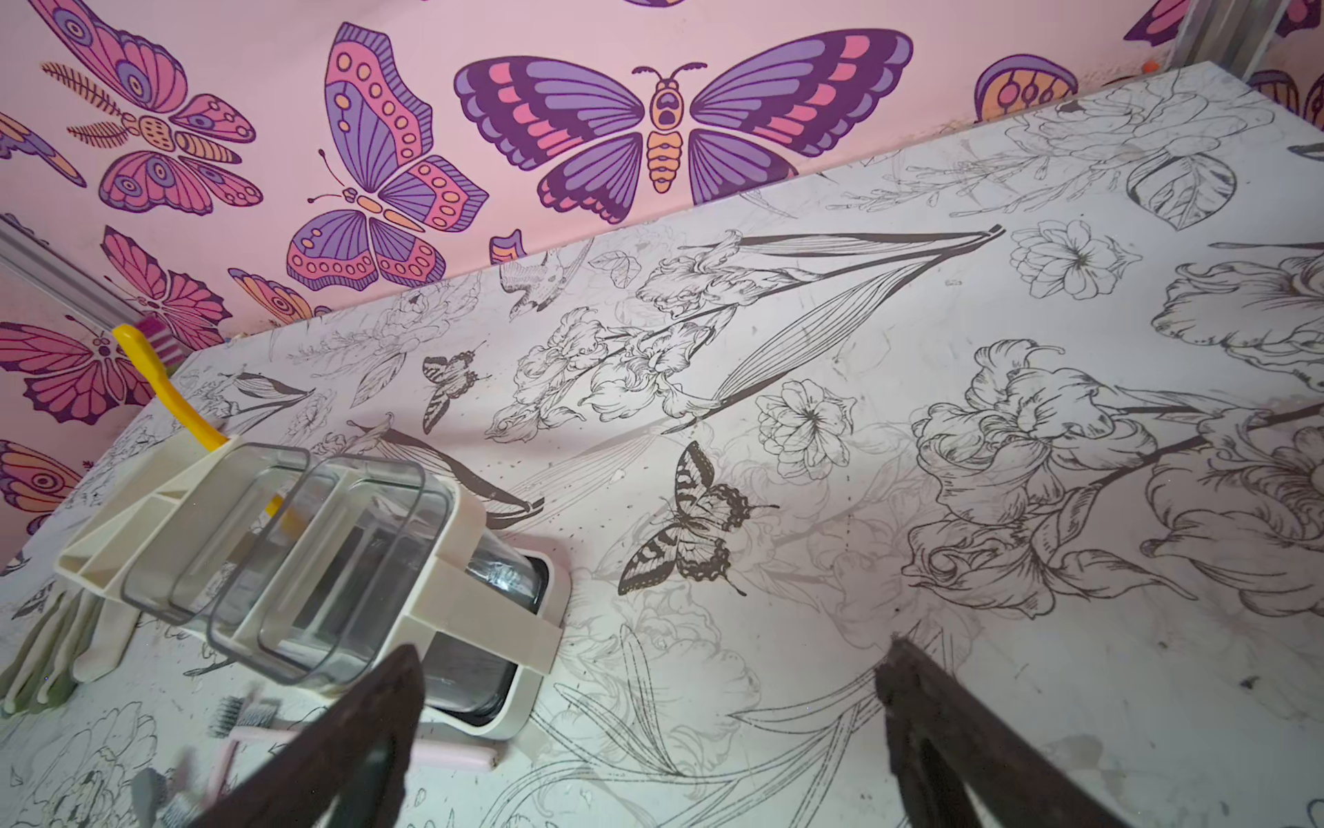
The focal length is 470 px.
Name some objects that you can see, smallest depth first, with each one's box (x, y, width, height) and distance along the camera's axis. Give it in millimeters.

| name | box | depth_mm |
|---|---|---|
| clear plastic storage container | [122, 443, 188, 185] | 210 |
| pink toothbrush | [204, 696, 294, 111] | 280 |
| beige plastic spoon | [72, 600, 68, 84] | 359 |

